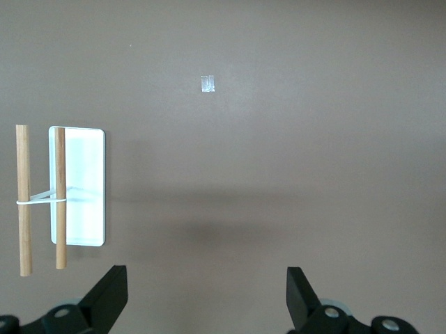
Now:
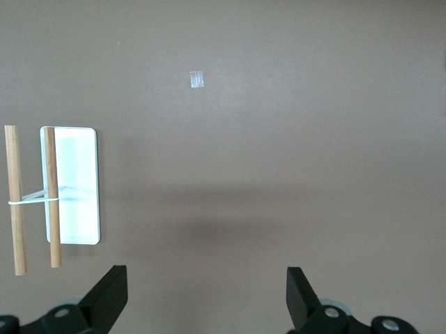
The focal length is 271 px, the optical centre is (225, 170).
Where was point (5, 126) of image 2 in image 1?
[17, 126]
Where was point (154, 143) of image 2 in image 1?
[162, 146]
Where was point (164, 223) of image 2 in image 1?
[169, 227]
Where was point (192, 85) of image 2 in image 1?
[203, 90]
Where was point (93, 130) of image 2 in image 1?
[101, 131]
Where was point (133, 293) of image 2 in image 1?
[136, 297]
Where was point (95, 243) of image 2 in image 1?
[100, 245]
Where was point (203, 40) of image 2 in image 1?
[215, 45]
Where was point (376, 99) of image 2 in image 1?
[386, 109]
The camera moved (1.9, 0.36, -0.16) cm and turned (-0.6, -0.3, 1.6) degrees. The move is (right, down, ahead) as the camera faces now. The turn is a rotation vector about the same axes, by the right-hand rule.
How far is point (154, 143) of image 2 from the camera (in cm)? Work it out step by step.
Same point in image 1: (162, 146)
Lens distortion: small
Without the rotation = (162, 146) rotated by (0.6, 0.3, -1.6) degrees = (163, 145)
Parallax in x = 163 - 154 = 9 px, too small to triangulate
Depth by eye ≈ 53.6 cm
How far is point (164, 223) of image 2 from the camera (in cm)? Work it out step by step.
Same point in image 1: (169, 227)
Lens distortion: small
Without the rotation = (169, 227) rotated by (0.6, 0.3, -1.6) degrees = (172, 226)
Parallax in x = 172 - 164 = 8 px, too small to triangulate
Depth by eye ≈ 55.8 cm
